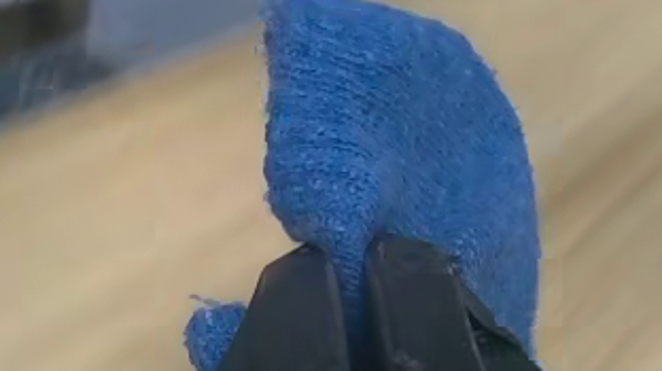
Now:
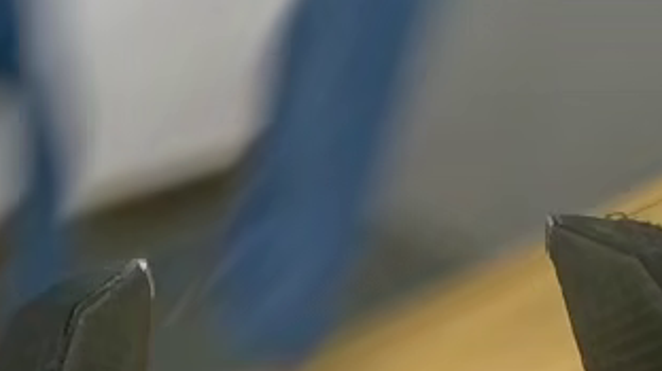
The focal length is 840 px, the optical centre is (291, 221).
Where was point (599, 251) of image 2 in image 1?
on the gripper
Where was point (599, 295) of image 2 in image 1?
on the gripper
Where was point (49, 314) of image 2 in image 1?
on the gripper
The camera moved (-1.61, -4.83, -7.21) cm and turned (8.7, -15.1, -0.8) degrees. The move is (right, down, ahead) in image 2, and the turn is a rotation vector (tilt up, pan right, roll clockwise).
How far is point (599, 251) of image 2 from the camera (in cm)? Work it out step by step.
Match in image 1: it moves with the camera, so can't triangulate
Depth: about 8.9 cm
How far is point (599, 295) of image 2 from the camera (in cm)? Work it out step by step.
Match in image 1: it moves with the camera, so can't triangulate
Depth: about 9.0 cm
